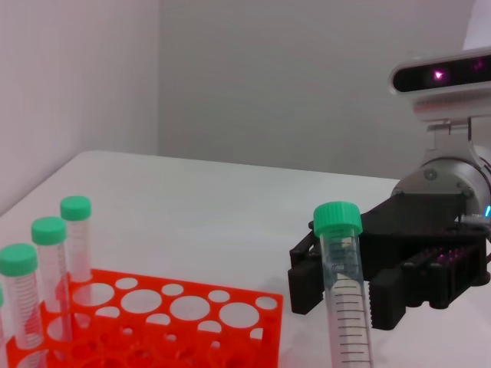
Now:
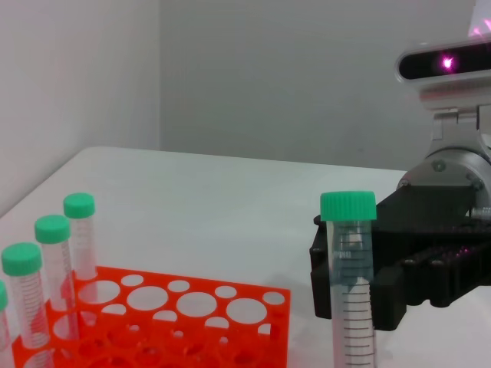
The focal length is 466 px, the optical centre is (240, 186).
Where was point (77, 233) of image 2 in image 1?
[73, 235]
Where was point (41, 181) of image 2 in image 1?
[38, 183]
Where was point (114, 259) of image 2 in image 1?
[109, 262]
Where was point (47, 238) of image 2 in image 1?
[44, 240]
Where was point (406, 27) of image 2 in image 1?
[404, 38]
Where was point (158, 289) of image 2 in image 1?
[152, 292]
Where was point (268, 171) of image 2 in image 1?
[265, 177]
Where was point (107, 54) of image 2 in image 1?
[106, 58]
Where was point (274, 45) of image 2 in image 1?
[272, 53]
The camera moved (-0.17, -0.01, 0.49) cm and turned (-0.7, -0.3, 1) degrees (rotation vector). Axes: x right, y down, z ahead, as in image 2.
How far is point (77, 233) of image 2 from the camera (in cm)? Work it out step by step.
Same point in image 1: (73, 235)
Lens distortion: small
Corrected for the turn = (73, 235) rotated by (0.7, 0.3, -1) degrees = (77, 232)
Parallax in y = 232 - 233 = -1 px, too small to triangulate
Estimated depth ~ 34.3 cm
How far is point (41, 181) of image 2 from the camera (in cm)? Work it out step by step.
Same point in image 1: (38, 183)
Lens distortion: small
Corrected for the turn = (38, 183) rotated by (0.7, 0.3, -1) degrees = (41, 181)
Parallax in x = 41 - 41 = 0 px, too small to triangulate
Estimated depth ~ 66.0 cm
